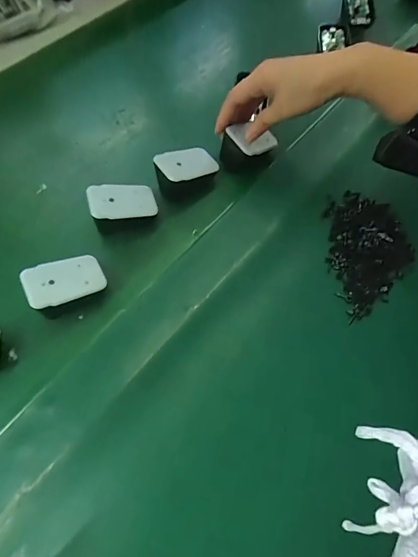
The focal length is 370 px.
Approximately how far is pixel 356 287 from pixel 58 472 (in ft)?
1.039

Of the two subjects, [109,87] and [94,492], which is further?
[109,87]

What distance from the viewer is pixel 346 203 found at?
0.418 metres

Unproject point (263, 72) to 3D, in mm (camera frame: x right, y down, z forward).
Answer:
(52, -196, 351)

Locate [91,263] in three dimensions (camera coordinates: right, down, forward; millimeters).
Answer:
(-114, -14, 357)

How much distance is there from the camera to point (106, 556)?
27.6 centimetres

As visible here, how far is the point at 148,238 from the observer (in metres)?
0.404

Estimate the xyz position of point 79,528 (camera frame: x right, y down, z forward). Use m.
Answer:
(-0.098, 0.191, 0.281)

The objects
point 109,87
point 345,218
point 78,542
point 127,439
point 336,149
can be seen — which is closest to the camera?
point 78,542

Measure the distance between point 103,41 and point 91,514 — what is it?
89.5 cm

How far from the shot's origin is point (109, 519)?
0.952 feet

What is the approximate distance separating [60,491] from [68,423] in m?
0.050

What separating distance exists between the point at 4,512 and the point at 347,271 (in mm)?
365

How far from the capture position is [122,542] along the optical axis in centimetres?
28.3

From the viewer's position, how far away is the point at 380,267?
379mm

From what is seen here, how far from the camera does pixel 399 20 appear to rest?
0.560 meters

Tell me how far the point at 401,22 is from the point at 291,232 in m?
0.431

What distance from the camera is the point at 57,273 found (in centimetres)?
34.0

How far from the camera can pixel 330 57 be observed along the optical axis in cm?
32.0

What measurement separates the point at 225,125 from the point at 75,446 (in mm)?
354

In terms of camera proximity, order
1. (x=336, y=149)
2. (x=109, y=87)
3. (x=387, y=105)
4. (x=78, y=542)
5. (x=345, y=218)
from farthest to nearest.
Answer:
1. (x=109, y=87)
2. (x=336, y=149)
3. (x=345, y=218)
4. (x=387, y=105)
5. (x=78, y=542)

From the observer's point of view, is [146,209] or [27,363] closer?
[27,363]

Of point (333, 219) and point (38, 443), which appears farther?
point (333, 219)
